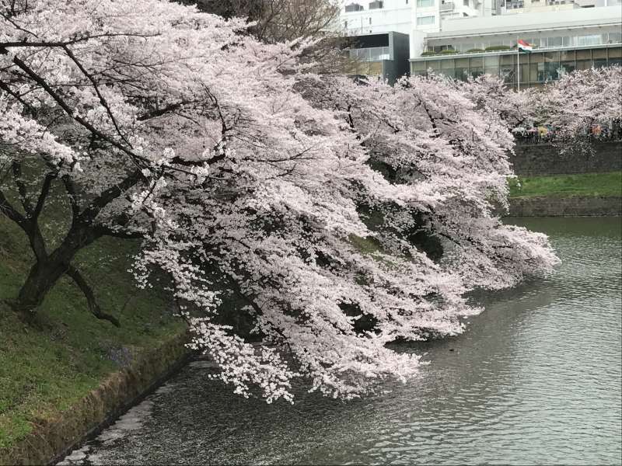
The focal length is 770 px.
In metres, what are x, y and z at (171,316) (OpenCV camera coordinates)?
(-3.58, 2.15, 19.66)

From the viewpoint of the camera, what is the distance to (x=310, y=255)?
18844mm

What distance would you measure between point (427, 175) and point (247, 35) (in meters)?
8.42

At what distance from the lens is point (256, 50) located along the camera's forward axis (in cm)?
2373

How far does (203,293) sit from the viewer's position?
50.5 ft

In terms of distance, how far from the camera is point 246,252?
17.0 meters

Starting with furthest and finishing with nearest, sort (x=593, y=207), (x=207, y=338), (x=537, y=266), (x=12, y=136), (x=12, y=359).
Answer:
1. (x=593, y=207)
2. (x=537, y=266)
3. (x=207, y=338)
4. (x=12, y=359)
5. (x=12, y=136)

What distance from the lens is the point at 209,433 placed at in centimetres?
1464

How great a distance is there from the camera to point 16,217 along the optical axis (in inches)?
604

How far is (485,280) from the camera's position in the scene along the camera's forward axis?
28.6 meters

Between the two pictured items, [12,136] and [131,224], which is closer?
[12,136]

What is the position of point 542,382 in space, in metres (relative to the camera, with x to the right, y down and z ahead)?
(5.38, 3.48, 17.81)

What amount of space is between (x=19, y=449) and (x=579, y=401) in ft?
36.9

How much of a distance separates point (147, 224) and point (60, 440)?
510 centimetres

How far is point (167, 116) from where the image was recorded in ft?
52.5

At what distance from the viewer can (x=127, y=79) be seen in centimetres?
1447

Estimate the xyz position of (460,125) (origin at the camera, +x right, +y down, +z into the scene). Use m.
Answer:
(6.07, -4.37, 31.08)

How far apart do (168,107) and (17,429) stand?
253 inches

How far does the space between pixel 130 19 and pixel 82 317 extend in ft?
23.3

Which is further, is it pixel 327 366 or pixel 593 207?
pixel 593 207

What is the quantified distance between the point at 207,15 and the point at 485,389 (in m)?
10.6

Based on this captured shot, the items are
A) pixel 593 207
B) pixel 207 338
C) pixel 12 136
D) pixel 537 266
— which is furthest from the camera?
pixel 593 207

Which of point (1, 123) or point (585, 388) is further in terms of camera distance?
point (585, 388)
